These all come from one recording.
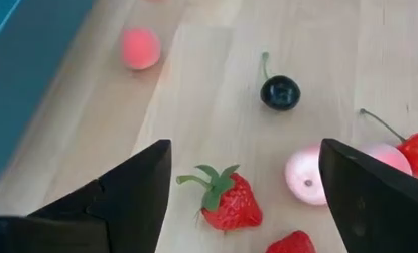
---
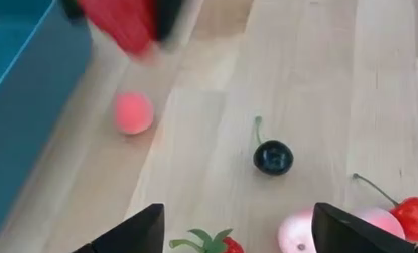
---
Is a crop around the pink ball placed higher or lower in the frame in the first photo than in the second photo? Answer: Higher
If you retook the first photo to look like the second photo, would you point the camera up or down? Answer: Up
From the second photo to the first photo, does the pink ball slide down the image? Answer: No
